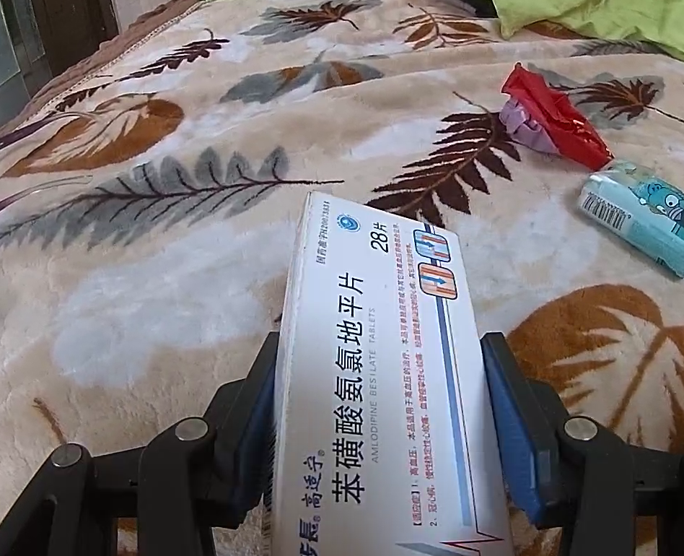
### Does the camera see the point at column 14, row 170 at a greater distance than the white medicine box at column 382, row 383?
yes

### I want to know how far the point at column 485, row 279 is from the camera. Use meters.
0.186 meters

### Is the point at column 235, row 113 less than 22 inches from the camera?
yes

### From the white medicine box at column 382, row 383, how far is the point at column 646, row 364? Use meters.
0.122 meters

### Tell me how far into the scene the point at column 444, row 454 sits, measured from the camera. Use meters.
0.089 meters

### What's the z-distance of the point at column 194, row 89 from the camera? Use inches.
13.2 inches

